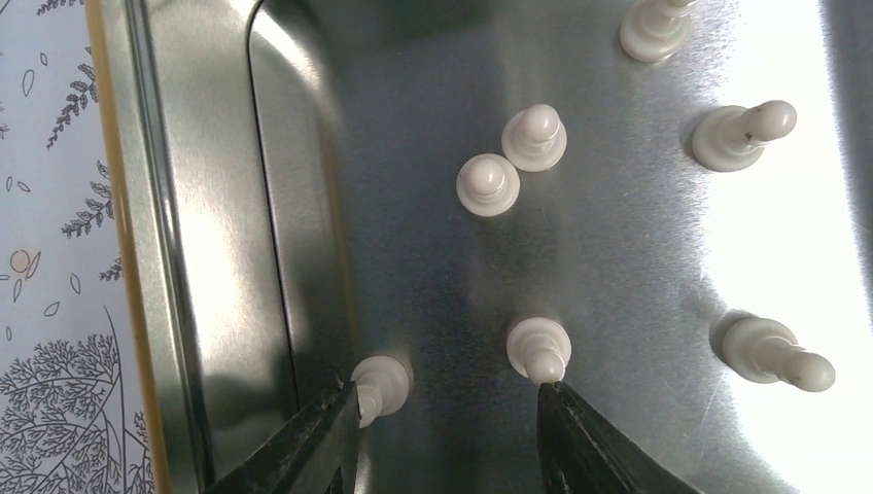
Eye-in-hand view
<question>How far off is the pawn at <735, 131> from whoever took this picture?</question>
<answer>10 cm.</answer>
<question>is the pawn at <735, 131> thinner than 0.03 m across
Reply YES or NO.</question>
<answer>YES.</answer>
